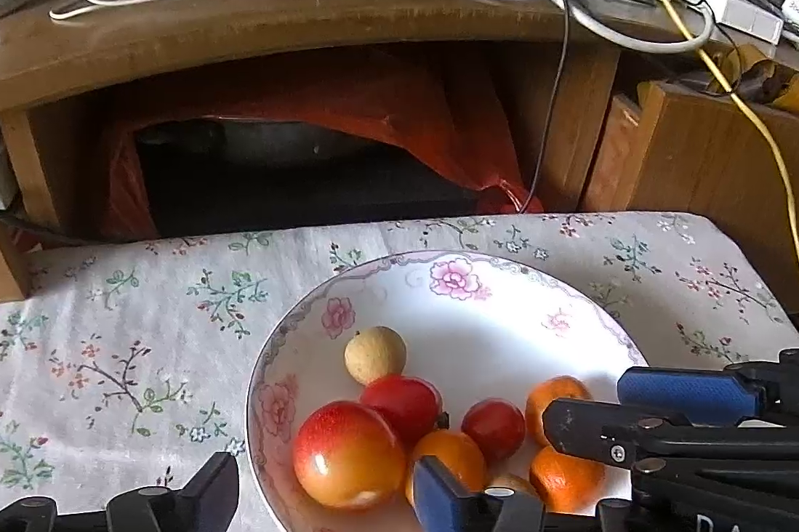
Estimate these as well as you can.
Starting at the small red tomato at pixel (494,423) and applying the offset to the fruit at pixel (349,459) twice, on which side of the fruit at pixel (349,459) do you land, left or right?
left
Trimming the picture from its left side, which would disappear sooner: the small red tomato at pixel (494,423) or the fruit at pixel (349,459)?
the fruit
